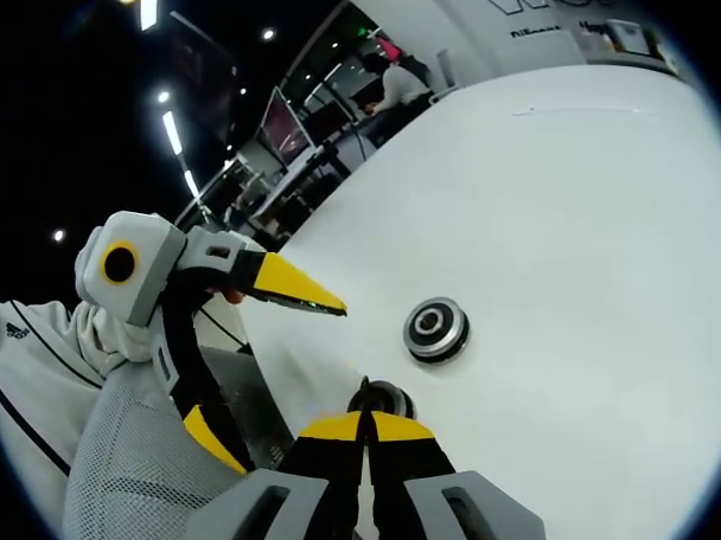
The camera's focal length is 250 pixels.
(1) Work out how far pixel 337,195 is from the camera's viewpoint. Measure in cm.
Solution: About 60 cm.
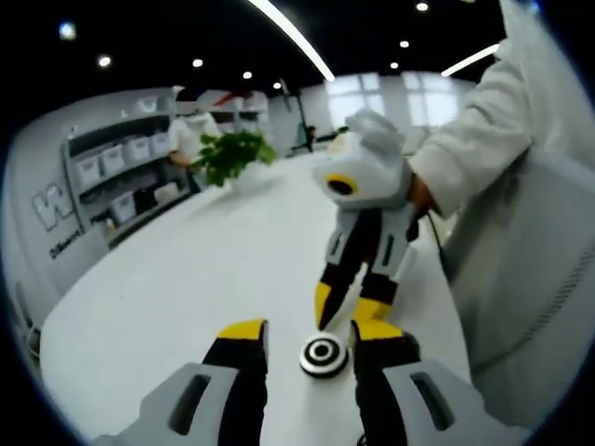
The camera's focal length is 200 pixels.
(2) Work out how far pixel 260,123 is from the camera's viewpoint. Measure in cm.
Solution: About 396 cm.
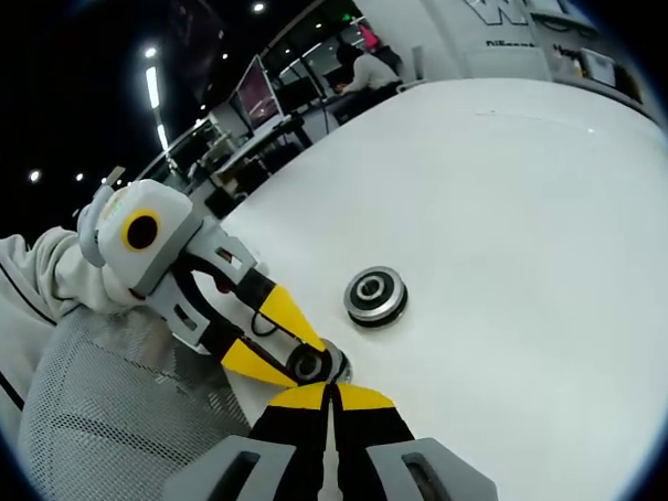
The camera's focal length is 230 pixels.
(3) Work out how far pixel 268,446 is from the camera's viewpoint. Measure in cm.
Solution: About 5 cm.
